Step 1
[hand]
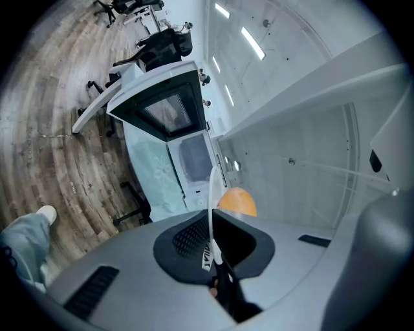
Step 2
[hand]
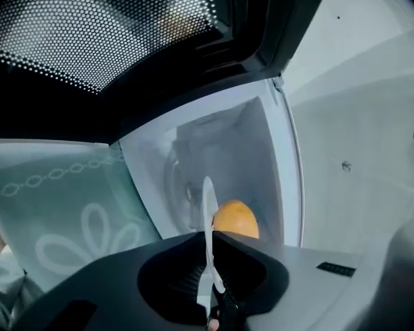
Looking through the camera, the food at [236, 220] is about 4.6 inches away.
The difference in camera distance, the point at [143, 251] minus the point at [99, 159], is -2.4 inches.
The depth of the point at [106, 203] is 4.3 inches.
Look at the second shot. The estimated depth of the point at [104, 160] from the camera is 4.9 inches.
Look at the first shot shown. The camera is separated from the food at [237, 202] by 5.1 inches.
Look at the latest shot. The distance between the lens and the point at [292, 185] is 5.1 inches.
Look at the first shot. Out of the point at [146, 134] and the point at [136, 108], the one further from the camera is the point at [146, 134].
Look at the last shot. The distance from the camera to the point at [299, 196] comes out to 5.1 inches.
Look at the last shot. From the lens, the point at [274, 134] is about 4.8 inches away.
